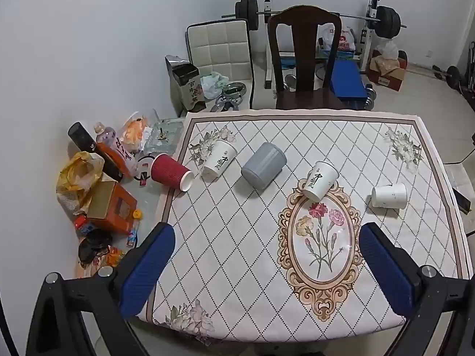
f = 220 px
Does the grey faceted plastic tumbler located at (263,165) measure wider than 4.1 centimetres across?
yes

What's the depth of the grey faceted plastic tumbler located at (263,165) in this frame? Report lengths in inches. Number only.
22.3

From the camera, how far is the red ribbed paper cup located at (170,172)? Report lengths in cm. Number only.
57.7

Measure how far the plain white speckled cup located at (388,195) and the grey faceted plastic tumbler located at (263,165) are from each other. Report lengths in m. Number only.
0.338

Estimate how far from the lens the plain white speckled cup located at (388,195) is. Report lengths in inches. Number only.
20.0

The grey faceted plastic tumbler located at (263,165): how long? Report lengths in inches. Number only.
4.8

